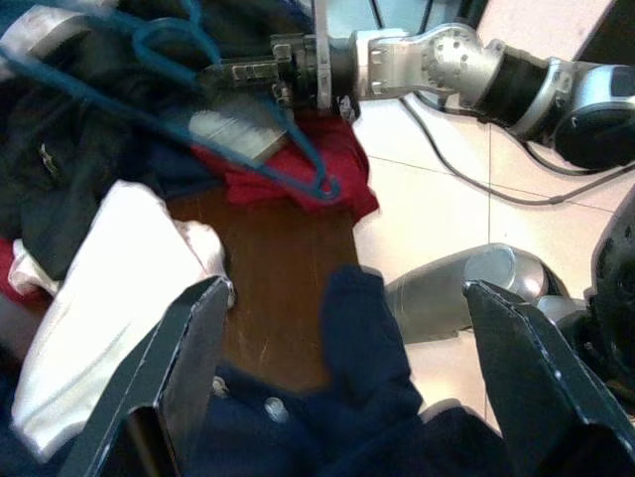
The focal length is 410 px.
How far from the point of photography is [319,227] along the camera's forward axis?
414 millimetres

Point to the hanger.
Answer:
(317, 179)

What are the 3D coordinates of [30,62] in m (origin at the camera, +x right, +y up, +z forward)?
(-0.258, 0.156, 0.357)

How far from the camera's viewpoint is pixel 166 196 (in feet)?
1.38

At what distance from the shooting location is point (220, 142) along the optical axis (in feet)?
1.34

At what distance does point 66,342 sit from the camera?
0.932ft

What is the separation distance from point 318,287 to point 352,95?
0.585ft

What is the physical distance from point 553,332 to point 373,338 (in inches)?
9.65

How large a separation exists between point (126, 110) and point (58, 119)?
6.2 cm

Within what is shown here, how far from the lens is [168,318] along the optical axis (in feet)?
0.28

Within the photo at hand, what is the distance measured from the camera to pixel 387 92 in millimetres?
360

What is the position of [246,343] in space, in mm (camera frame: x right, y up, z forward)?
(-63, -89, 342)

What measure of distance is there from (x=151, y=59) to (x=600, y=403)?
0.41 m

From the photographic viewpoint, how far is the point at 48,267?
0.36 m

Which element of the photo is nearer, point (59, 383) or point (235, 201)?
point (59, 383)

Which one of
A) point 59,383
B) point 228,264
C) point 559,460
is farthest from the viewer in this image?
point 228,264

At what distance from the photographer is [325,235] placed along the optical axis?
409 mm

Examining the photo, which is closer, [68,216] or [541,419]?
[541,419]
